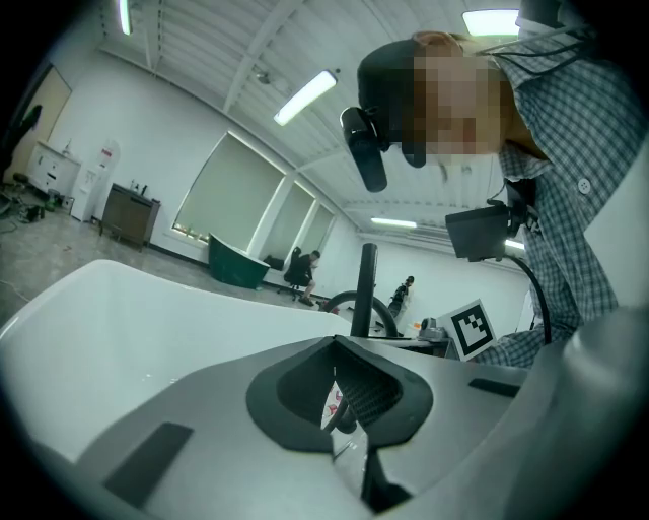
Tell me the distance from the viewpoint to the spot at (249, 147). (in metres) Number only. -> 2.736
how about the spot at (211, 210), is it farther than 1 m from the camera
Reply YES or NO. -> YES
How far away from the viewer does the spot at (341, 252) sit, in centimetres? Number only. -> 510.4
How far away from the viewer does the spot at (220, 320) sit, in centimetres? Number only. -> 60.5
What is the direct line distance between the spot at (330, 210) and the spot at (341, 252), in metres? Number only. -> 1.432
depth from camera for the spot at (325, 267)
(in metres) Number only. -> 4.770
